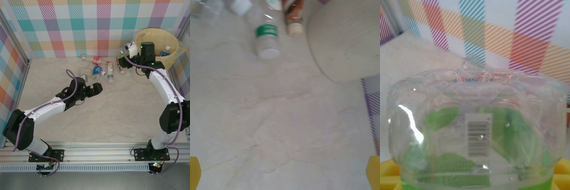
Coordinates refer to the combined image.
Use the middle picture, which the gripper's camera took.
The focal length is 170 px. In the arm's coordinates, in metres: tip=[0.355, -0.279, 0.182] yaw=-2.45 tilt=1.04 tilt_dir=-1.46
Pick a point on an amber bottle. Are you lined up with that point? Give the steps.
Amber bottle: at (293, 17)
Where the gripper would land if lowered straight down: (194, 164)
Gap right in the picture: about 0.141 m
Gap up in the picture: about 0.302 m
Picture right, in the arm's axes = (cos(yaw), sin(yaw)) = (cos(-2.45), sin(-2.45)) = (-0.770, -0.638)
Picture up, in the arm's axes = (-sin(yaw), cos(yaw)) = (0.638, -0.770)
Move = gap right * picture right + gap up * picture up = 0.141 * (-0.770, -0.638) + 0.302 * (0.638, -0.770) = (0.084, -0.322) m
Target = tip + move = (0.355, -0.279) + (0.084, -0.322) = (0.439, -0.601) m
Length of the move = sqrt(0.084^2 + (-0.322)^2) = 0.333 m
Lined up (within 0.02 m)? 0.333 >= 0.02, so no
